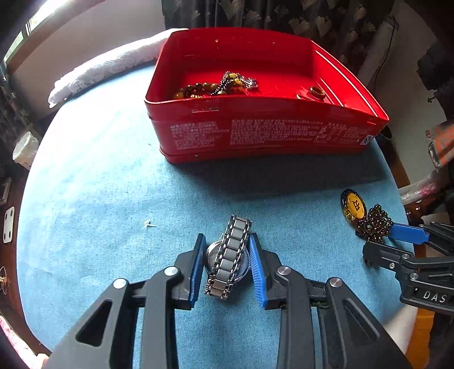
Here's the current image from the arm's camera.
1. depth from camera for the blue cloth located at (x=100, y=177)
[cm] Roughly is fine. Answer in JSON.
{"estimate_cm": 14}
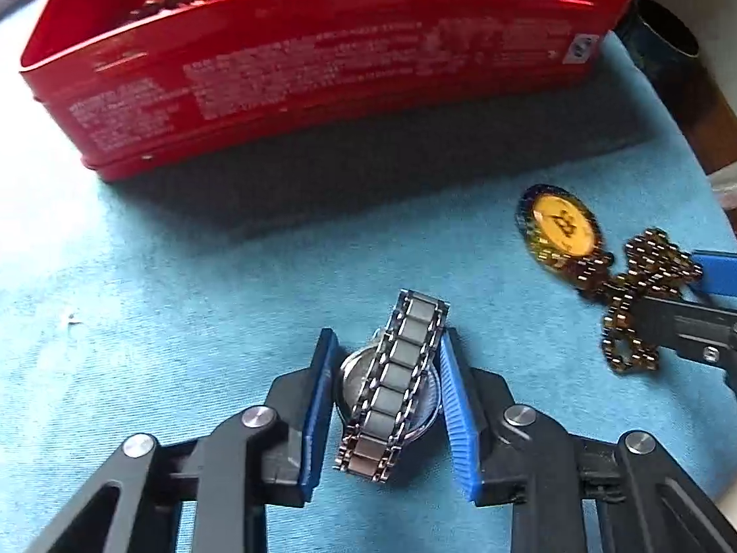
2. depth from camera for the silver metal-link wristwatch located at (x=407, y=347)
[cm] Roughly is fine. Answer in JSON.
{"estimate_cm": 11}
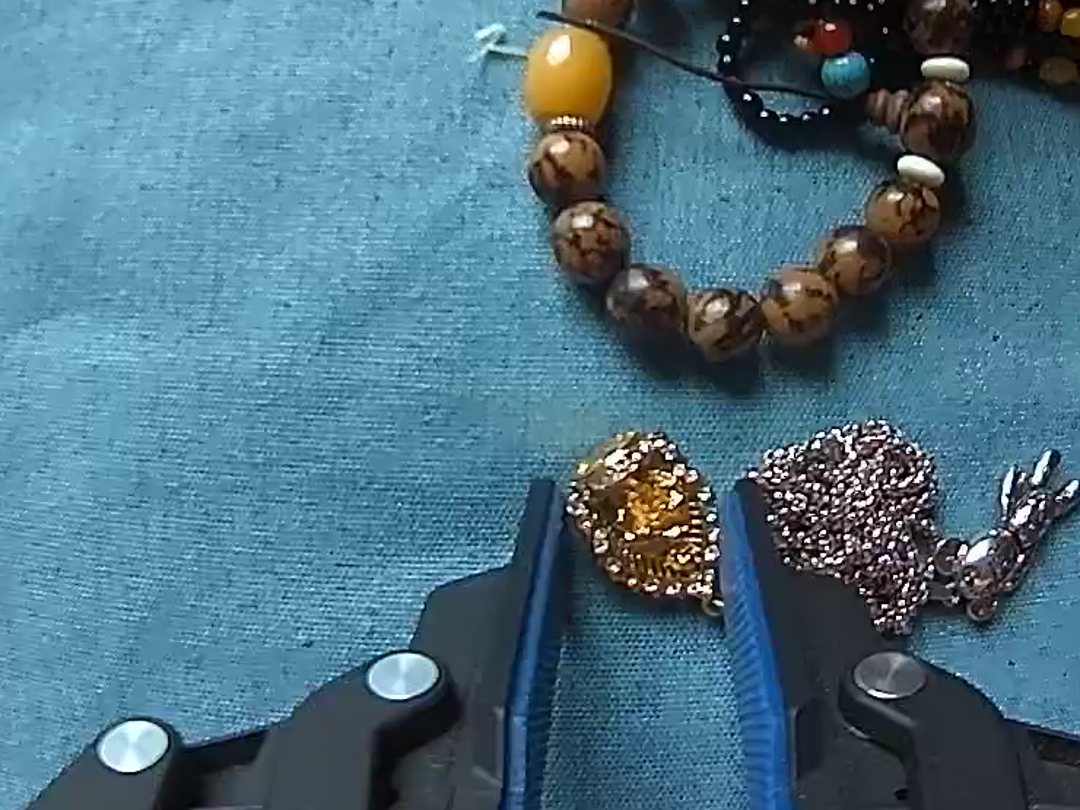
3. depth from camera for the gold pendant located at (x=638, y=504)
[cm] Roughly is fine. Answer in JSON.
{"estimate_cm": 12}
